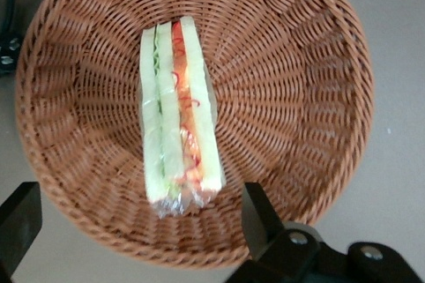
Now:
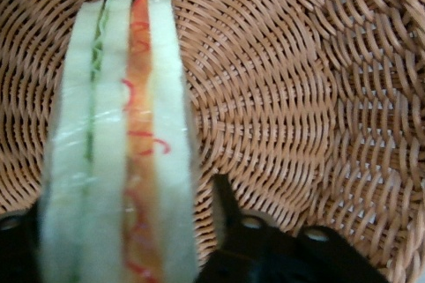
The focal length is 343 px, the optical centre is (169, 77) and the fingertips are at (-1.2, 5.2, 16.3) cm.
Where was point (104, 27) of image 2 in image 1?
[158, 44]
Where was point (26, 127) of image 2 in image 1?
[116, 110]
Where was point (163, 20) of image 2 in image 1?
[191, 36]
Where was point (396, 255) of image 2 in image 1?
[345, 149]
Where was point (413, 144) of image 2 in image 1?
[347, 86]
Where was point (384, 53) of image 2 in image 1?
[325, 35]
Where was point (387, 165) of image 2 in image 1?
[337, 100]
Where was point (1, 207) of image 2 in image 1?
[106, 162]
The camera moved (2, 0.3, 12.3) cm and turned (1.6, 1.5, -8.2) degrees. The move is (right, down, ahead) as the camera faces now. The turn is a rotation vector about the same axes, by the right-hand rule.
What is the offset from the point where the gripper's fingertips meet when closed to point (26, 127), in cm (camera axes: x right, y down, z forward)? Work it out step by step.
In image 1: (116, 110)
Lens distortion: small
With the camera's turn undone = (116, 110) rotated by (-1.6, -1.5, 8.2) degrees = (102, 111)
Shift in x = 102 - 26 = 76 px
Pixels from centre = 102 - 169 = -67 px
Depth = (focal length * move right - pixels from centre * move ahead) / shift = (343 * 2 - (-67) * 12.3) / 76 = (686 - (-824.1)) / 76 = 1510.1 / 76 = 19.9 cm
Right of the camera = (x - centre x) * depth / focal length = (26 - 169) * 19.9 / 343 = -8.3 cm
Down from the camera = (y - centre y) * depth / focal length = (127 - 77) * 19.9 / 343 = 2.9 cm
Offset = (right, down, depth) - fingertips = (-8.3, 2.9, 19.9) - (-1.2, 5.2, 16.3) = (-7.1, -2.3, 3.6) cm
Would closing now pinch that exact spot? no
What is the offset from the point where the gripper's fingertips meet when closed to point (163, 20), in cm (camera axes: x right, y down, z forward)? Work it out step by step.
In image 1: (191, 36)
Lens distortion: small
With the camera's turn undone = (191, 36) rotated by (-1.6, -1.5, 8.2) degrees = (187, 49)
Shift in y = 49 - 20 = 29 px
Pixels from centre = 49 - 77 = -28 px
Depth = (focal length * move down - pixels from centre * move ahead) / shift = (343 * 0.3 - (-28) * 12.3) / 29 = (102.9 - (-344.4)) / 29 = 447.3 / 29 = 15.4 cm
Right of the camera = (x - centre x) * depth / focal length = (163 - 169) * 15.4 / 343 = -0.3 cm
Down from the camera = (y - centre y) * depth / focal length = (20 - 77) * 15.4 / 343 = -2.6 cm
Offset = (right, down, depth) - fingertips = (-0.3, -2.6, 15.4) - (-1.2, 5.2, 16.3) = (0.9, -7.8, -0.9) cm
Would closing now pinch that exact spot? no
